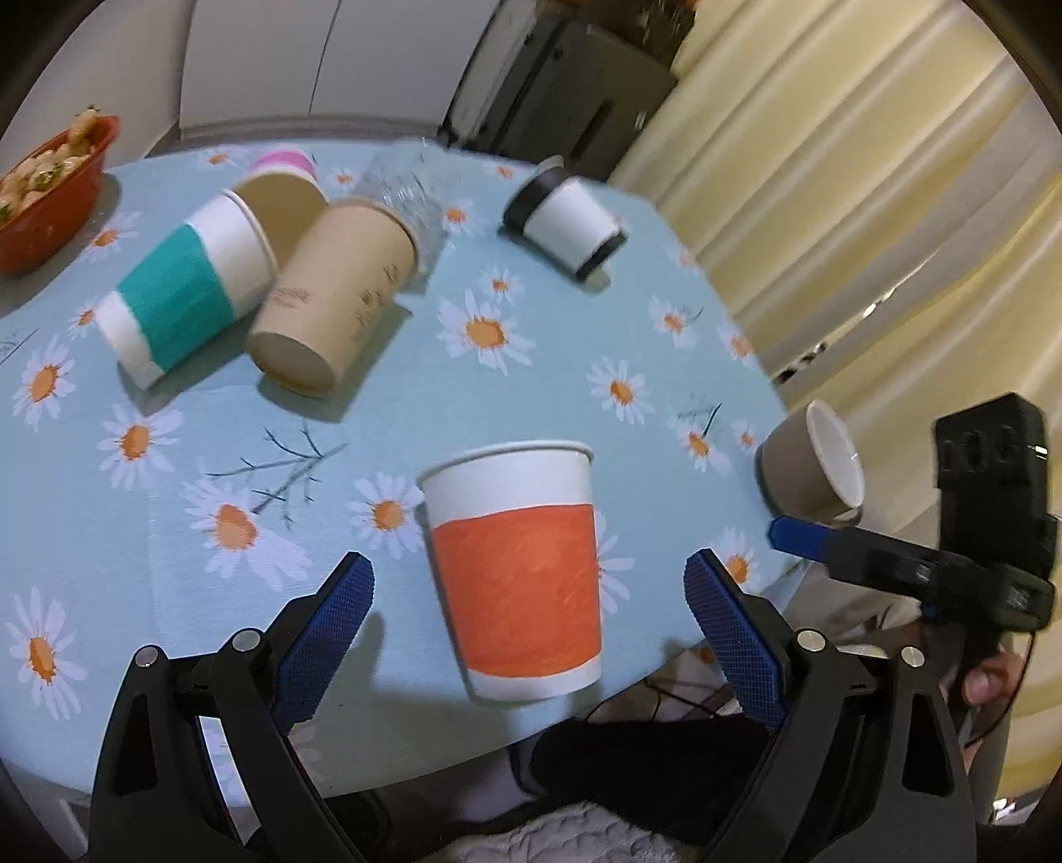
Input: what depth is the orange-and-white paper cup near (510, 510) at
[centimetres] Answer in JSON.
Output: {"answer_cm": 13.4}
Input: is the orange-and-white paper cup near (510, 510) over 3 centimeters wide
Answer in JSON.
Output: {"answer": true}
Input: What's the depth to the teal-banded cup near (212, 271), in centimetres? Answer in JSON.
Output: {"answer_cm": 13.1}
